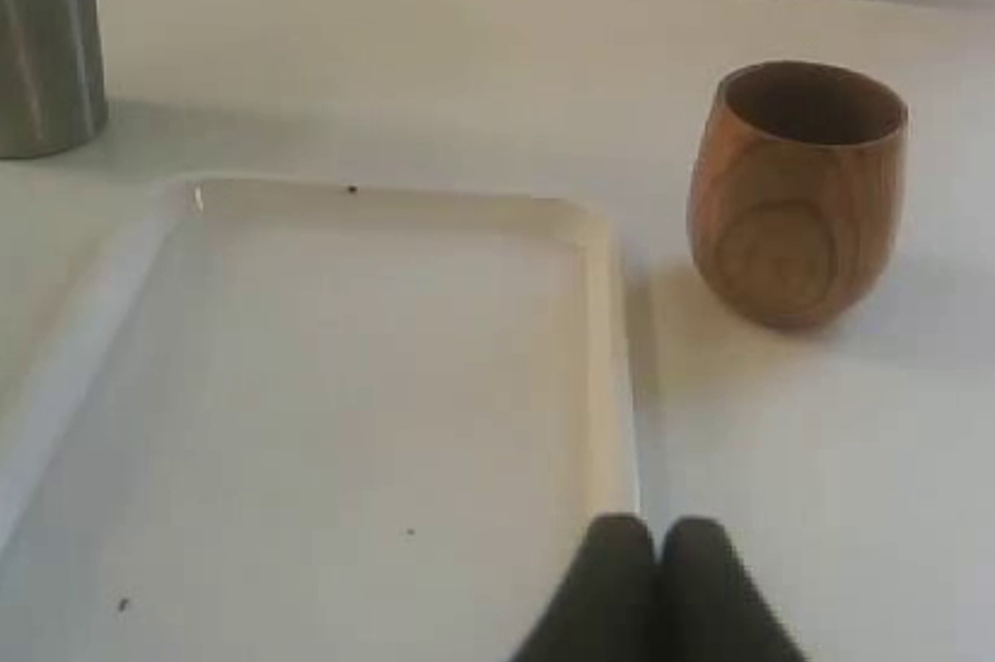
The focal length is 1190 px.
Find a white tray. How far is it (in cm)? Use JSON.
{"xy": [300, 462], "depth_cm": 35.6}
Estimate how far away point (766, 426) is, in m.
0.389
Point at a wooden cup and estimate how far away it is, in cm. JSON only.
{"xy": [800, 167], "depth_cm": 39.2}
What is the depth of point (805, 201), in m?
0.397
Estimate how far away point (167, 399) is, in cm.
37.4
